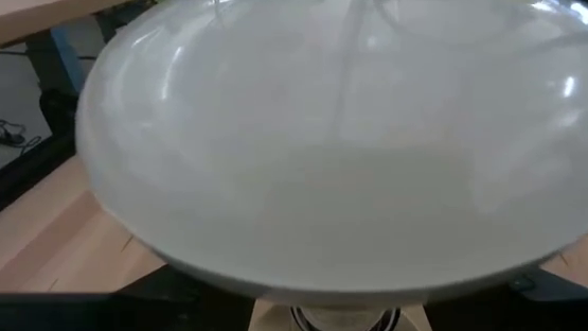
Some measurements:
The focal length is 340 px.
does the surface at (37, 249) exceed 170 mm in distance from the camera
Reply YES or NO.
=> YES
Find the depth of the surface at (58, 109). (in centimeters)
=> Close to 40.0 cm.
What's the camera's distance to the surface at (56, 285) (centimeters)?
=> It's 23.5 cm away.
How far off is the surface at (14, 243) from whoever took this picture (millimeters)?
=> Around 267 mm.
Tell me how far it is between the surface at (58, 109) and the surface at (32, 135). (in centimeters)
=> My estimate is 185.2 cm.
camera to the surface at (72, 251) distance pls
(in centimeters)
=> Its depth is about 25.8 cm.
